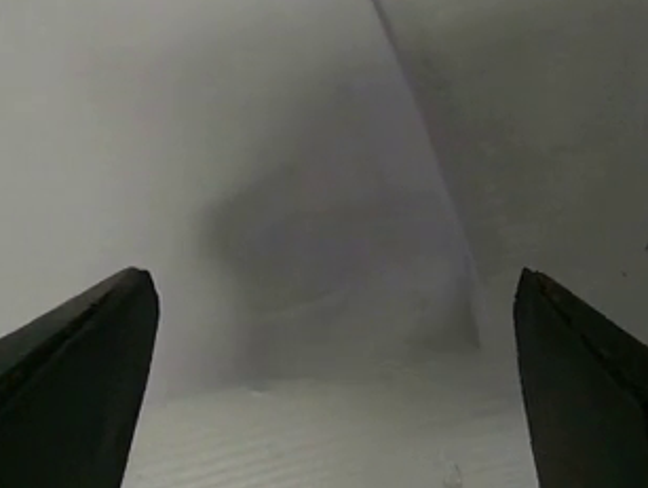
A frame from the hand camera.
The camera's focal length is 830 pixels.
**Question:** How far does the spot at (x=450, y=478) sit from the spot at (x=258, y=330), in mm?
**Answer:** 62 millimeters

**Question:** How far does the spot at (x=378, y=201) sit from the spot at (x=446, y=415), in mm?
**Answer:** 59 millimeters

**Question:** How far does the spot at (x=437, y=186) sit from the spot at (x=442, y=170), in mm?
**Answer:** 4 millimeters

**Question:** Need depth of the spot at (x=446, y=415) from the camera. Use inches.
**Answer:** 7.4 inches

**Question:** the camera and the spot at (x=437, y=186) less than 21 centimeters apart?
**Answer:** yes

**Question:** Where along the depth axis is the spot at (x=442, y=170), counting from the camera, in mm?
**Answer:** 152 millimeters

